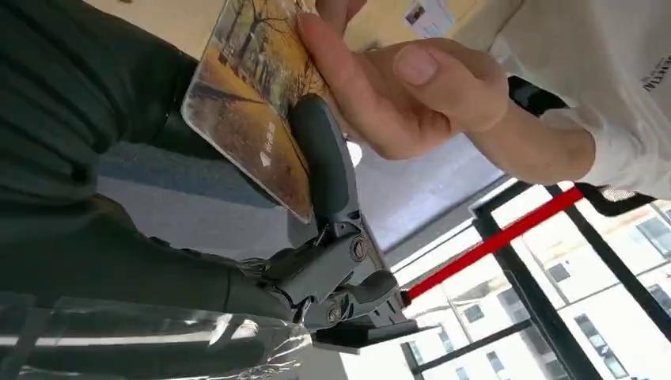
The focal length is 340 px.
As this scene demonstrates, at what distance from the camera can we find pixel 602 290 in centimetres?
265.5

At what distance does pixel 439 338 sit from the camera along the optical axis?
3.378m

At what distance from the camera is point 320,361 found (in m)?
2.905

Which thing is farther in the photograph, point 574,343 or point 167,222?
point 574,343

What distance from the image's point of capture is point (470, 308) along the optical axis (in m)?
3.348

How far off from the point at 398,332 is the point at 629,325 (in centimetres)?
247.6

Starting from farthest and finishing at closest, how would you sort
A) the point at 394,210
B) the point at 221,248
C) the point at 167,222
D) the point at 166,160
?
the point at 394,210 > the point at 221,248 > the point at 167,222 > the point at 166,160

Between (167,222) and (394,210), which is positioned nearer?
(167,222)

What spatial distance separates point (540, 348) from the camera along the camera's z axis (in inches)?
115.50

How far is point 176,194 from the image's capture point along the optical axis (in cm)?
171.4

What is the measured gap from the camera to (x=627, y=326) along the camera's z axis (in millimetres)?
2524

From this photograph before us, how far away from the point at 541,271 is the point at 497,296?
493 millimetres

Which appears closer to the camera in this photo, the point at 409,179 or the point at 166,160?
the point at 166,160

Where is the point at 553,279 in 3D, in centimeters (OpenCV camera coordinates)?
(184.5, 73.5, 288.0)

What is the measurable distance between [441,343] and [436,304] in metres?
0.376

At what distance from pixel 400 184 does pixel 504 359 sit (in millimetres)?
1949

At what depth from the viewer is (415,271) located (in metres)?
3.629

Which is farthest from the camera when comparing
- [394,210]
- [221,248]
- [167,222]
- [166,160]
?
[394,210]

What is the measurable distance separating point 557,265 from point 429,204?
1184mm

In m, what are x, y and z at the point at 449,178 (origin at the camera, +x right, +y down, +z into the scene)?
(0.919, -0.114, 2.784)

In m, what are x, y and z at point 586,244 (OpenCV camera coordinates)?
(2.083, 0.430, 2.817)

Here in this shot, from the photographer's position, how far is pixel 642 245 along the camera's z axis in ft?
8.592

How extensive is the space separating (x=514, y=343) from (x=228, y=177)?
2.902 m
